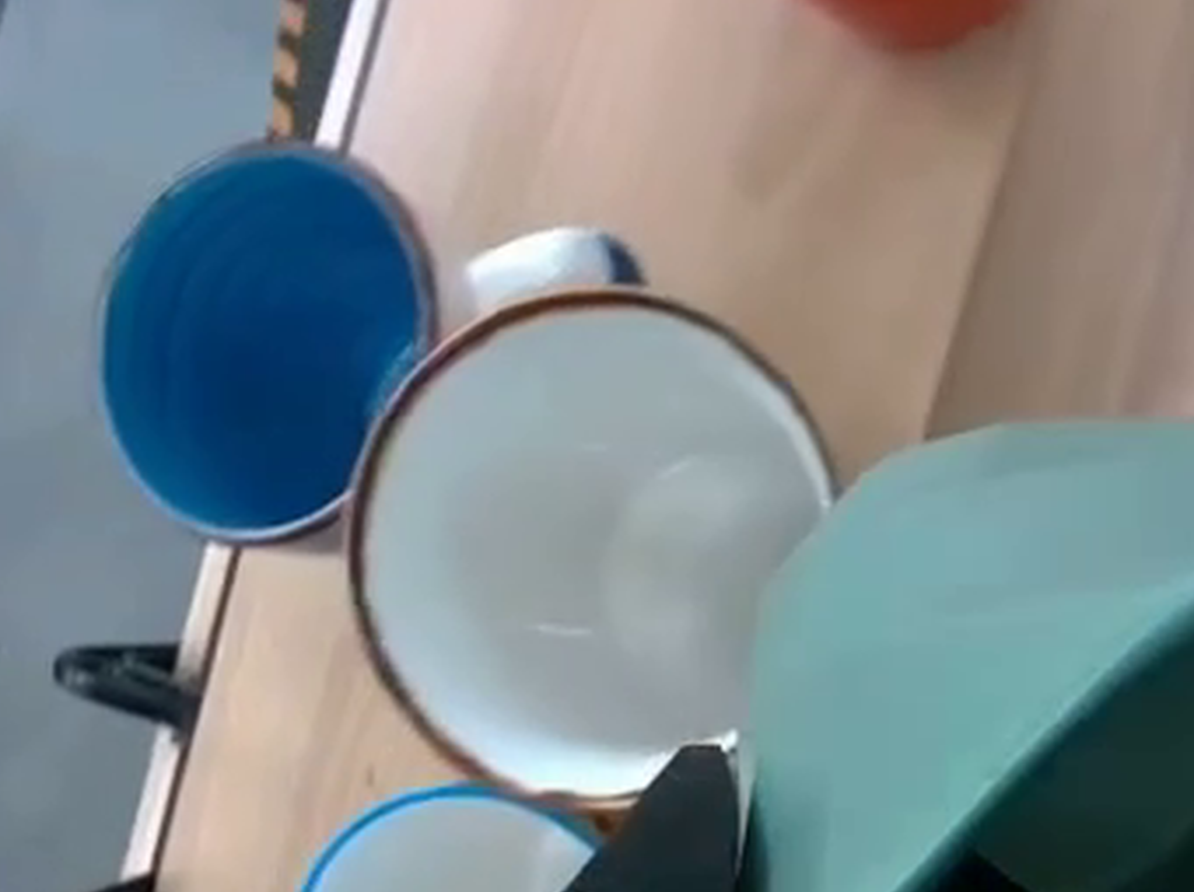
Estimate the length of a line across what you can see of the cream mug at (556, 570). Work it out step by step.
Real size ≈ 9.2 cm
Edges: (471, 770), (671, 304)
Size in the image = √((671 - 471)² + (770 - 304)²) = 507 px
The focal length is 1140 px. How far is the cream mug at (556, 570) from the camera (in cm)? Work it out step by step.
Depth = focal length × real size / size in the image = 1140 × 9.2 / 507 = 20.7 cm
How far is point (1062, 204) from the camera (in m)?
0.33
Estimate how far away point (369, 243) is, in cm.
26.0
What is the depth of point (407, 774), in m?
0.34
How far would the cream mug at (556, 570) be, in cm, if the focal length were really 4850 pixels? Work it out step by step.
Depth = focal length × real size / size in the image = 4850 × 9.2 / 507 = 88.0 cm
